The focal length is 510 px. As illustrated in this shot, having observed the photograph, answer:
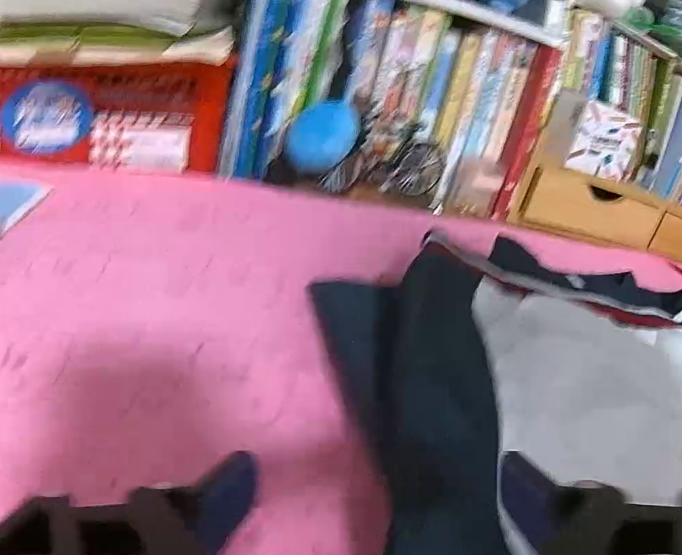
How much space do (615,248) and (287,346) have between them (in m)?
0.53

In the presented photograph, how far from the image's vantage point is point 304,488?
0.22 m

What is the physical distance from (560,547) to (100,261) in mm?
346

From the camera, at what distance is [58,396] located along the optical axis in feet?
0.75

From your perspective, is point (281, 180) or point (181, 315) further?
point (281, 180)

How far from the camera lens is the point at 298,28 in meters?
0.45

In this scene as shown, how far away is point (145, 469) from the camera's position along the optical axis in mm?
209

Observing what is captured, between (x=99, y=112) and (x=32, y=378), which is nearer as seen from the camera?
(x=32, y=378)

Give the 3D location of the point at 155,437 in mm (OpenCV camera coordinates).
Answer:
(-89, 73, 225)

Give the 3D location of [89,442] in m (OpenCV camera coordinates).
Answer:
(-0.119, 0.073, 0.212)

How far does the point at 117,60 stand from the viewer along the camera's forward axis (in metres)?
0.34

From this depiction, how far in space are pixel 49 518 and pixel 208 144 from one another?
1.422 feet

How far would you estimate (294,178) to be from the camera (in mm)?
511

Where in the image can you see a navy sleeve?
(438, 414)

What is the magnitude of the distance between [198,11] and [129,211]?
0.591ft

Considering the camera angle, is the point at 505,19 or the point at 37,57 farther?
the point at 505,19

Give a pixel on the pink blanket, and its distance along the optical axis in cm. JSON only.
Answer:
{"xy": [120, 331], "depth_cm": 28.4}

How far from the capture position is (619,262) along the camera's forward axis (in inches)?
23.62

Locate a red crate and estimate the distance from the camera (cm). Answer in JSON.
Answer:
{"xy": [58, 110], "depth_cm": 41.4}

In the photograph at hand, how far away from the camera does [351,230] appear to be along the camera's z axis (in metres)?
0.47
